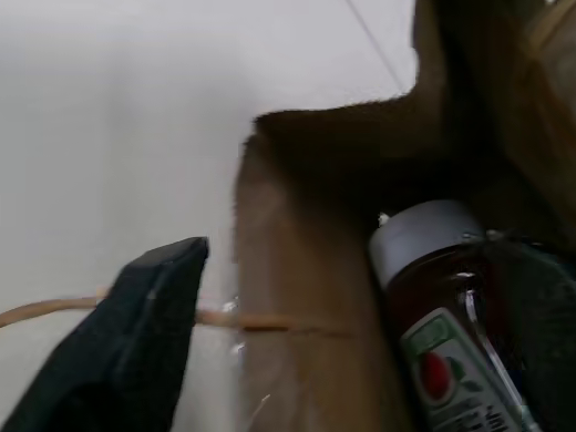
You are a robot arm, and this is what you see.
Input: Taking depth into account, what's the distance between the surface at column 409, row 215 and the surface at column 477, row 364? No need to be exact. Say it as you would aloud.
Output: five centimetres
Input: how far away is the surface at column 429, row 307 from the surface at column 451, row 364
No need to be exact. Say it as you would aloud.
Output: two centimetres
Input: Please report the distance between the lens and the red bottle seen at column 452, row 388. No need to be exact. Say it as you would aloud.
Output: twelve centimetres
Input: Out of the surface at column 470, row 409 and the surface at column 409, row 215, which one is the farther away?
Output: the surface at column 409, row 215
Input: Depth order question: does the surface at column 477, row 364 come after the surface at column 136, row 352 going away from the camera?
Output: yes
